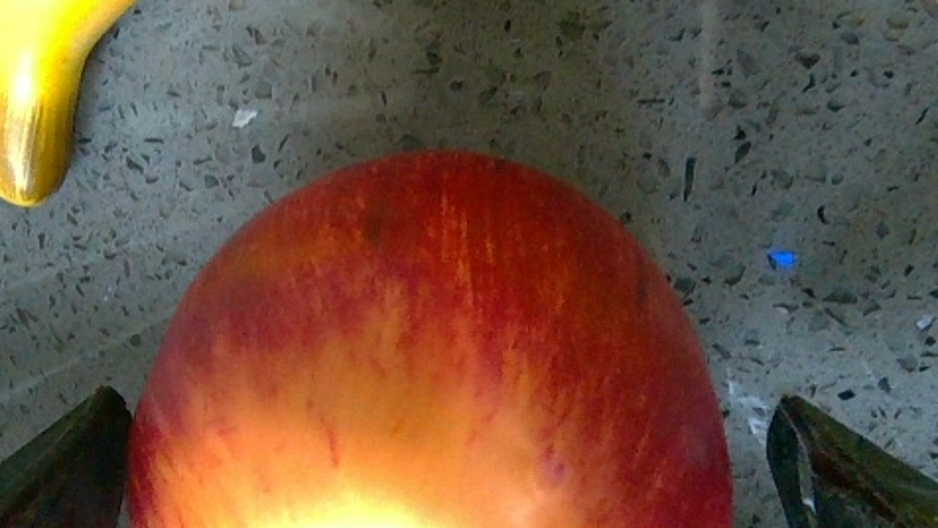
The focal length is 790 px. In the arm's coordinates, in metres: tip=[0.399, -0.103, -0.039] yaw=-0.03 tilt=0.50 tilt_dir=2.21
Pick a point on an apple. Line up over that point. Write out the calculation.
Apple: pixel (430, 462)
Where the gripper would land: (438, 417)
Gap right in the image: about 0.007 m
Gap up in the image: about 0.009 m (measured in the arm's xy plane; from this camera angle, the point appears below the landing spot)
Image right, in the arm's axes = (cos(yaw), sin(yaw)) = (cos(-0.03), sin(-0.03)) = (1.000, -0.030)
Image up, in the arm's axes = (-sin(yaw), cos(yaw)) = (0.030, 1.000)
Move = gap right * image right + gap up * image up = 0.007 * (1.000, -0.030) + 0.009 * (0.030, 1.000) = (0.007, 0.009) m
Target = tip + move = (0.399, -0.103) + (0.007, 0.009) = (0.406, -0.094) m
Length of the move = sqrt(0.007^2 + 0.009^2) = 0.011 m
Lined up before moving (within 0.02 m)? 0.011 < 0.02, so yes
